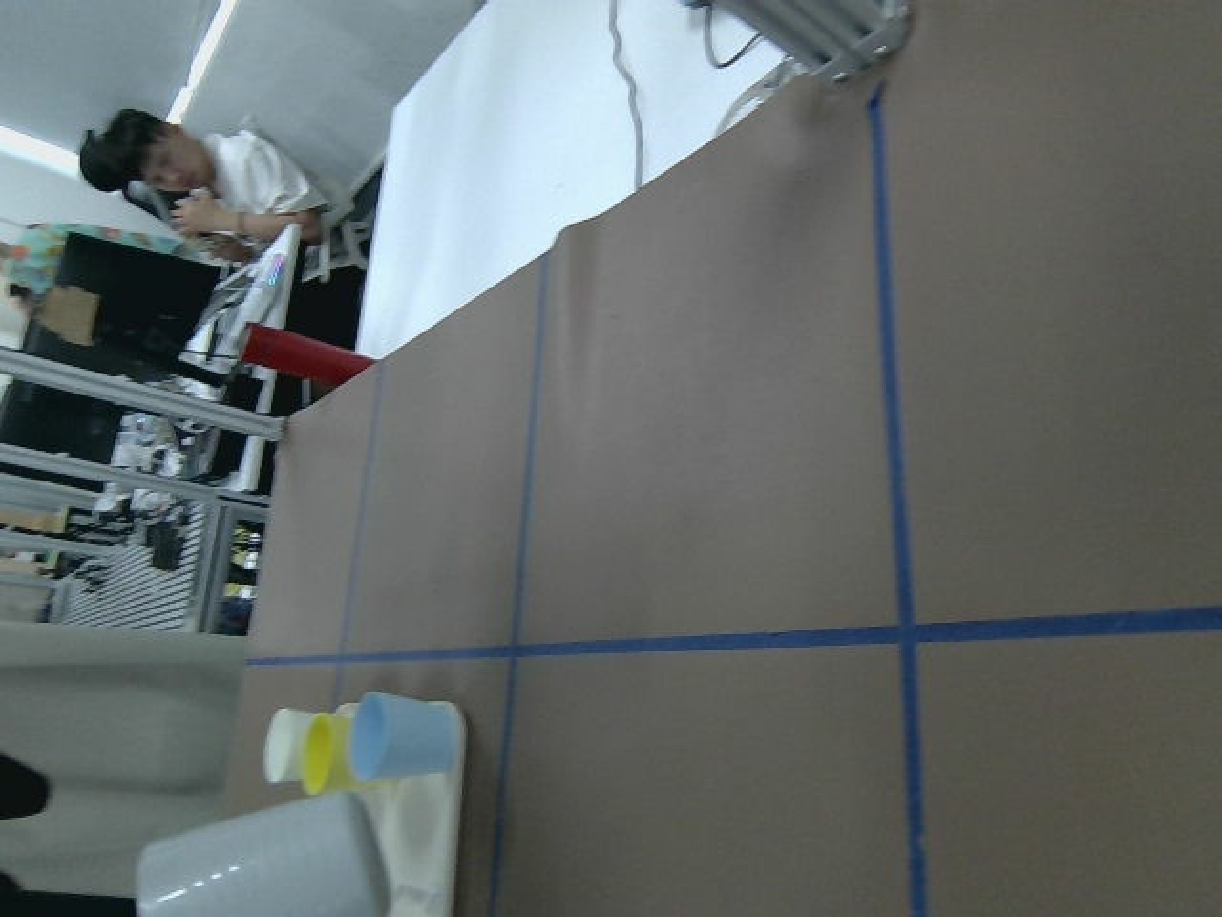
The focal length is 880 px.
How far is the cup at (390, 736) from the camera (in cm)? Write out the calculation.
Physical size ≈ 10.2 cm
Opposite edges: (352, 736), (459, 736)
Apparent size = 459 - 352 = 107 px
Distance = focal length × physical size / apparent size = 880 × 10.2 / 107 = 83.9 cm
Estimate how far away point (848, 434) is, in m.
0.537
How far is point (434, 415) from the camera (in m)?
1.027
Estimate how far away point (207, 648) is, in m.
1.866
